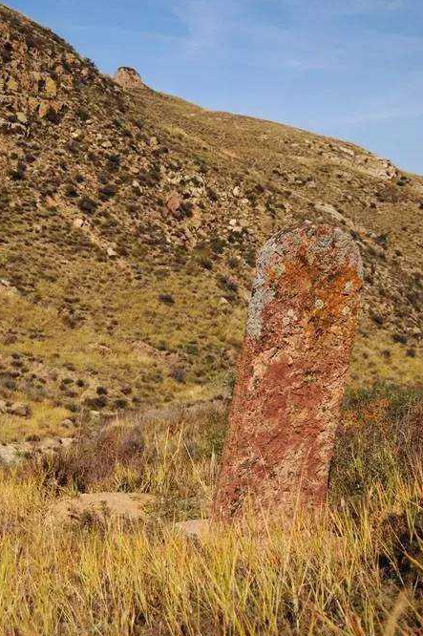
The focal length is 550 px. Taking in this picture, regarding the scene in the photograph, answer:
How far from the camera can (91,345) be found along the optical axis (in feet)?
74.6

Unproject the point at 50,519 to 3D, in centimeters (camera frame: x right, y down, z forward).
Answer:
(-149, 187, 511)

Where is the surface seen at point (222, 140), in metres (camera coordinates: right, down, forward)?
(1.16, -17.95, 55.41)

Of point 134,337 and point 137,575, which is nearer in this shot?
point 137,575

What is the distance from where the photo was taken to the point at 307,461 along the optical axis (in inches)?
177

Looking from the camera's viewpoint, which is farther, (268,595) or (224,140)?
(224,140)

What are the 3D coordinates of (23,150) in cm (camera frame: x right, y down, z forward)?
(-1154, -1029, 3357)

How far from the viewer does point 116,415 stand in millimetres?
15483

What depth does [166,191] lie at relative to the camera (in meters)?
38.2

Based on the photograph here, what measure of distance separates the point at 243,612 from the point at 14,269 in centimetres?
2565

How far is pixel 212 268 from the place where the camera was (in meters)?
33.6

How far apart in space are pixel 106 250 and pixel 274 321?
27.5 m

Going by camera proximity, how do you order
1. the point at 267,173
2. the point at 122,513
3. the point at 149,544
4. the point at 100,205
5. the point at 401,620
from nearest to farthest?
the point at 401,620
the point at 149,544
the point at 122,513
the point at 100,205
the point at 267,173

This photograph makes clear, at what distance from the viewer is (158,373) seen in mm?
21922

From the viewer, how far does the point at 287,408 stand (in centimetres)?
449

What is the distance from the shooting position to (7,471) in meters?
8.37

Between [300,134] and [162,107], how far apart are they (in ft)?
61.3

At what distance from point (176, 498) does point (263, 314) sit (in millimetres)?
2685

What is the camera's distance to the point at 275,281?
14.9 ft

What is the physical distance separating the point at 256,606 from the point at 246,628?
0.17 meters

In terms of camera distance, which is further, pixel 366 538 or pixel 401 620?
pixel 366 538

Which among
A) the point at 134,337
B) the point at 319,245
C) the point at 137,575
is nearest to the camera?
the point at 137,575

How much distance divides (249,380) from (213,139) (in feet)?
171
